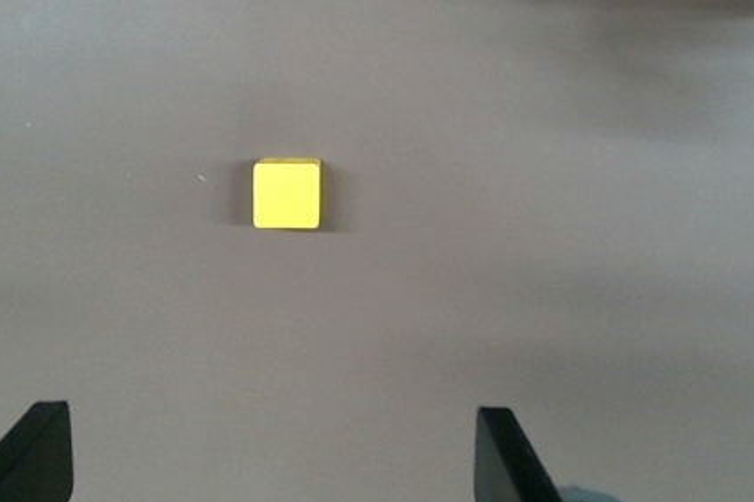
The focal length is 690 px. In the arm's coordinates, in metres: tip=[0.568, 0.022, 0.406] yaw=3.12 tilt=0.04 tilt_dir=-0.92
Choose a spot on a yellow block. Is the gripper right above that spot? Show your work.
Yellow block: pixel (287, 184)
Where the gripper would land: (318, 211)
Error right in the image ≈ -0.022 m
Error up in the image ≈ 0.022 m
Image right, in the arm's axes = (cos(yaw), sin(yaw)) = (cos(3.12), sin(3.12)) = (-1.000, 0.022)
Image up, in the arm's axes = (-sin(yaw), cos(yaw)) = (-0.022, -1.000)
Move = error right * image right + error up * image up = -0.022 * (-1.000, 0.022) + 0.022 * (-0.022, -1.000) = (0.022, -0.022) m
Goal = tip + move = (0.568, 0.022) + (0.022, -0.022) = (0.590, 0.000) m
Length of the move = sqrt(0.022^2 + (-0.022)^2) = 0.031 m
Lined up (within 0.02 m)? 0.031 >= 0.02, so no
